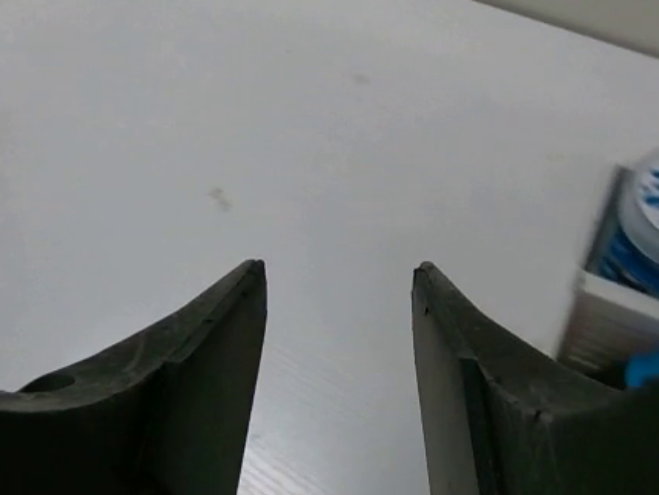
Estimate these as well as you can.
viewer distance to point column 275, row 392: 40.0 centimeters
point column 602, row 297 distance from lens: 29.0 centimeters
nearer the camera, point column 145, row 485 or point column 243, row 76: point column 145, row 485
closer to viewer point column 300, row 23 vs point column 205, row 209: point column 205, row 209
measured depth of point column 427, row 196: 46.0 centimeters
